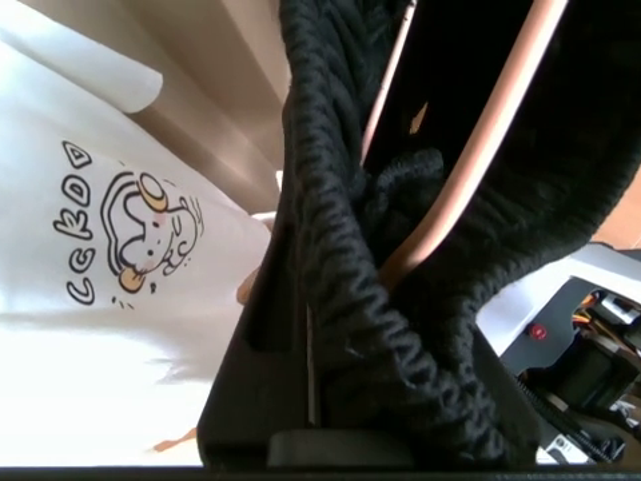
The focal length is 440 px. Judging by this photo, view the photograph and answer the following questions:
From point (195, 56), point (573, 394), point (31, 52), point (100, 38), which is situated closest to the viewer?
point (31, 52)

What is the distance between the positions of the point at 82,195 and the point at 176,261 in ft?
0.633

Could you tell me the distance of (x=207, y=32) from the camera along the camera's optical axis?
2.169ft

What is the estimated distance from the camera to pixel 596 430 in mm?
879

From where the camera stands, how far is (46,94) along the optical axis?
1.411ft

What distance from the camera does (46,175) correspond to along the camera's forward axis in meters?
0.393

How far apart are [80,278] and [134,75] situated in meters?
0.267

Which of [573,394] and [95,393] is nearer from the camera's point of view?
[95,393]

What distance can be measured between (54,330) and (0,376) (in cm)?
6.7

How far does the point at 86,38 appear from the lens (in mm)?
469

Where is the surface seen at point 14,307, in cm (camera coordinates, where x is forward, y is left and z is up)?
(32.9, 23.8, -5.2)

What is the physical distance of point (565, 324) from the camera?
0.927 metres

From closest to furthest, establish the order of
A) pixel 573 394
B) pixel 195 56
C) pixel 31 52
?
pixel 31 52
pixel 195 56
pixel 573 394

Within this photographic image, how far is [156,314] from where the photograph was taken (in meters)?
0.542

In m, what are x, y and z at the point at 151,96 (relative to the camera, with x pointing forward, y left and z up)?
(0.575, 0.227, 0.192)

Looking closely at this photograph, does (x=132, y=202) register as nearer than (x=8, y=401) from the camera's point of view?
No

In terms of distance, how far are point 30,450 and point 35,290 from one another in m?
0.138

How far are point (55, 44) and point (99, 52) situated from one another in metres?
0.049

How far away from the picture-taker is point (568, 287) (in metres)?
0.937

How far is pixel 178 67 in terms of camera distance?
71.9 cm

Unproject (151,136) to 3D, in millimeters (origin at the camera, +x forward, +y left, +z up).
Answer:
(627, 247, 151)

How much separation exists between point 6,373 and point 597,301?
1098mm
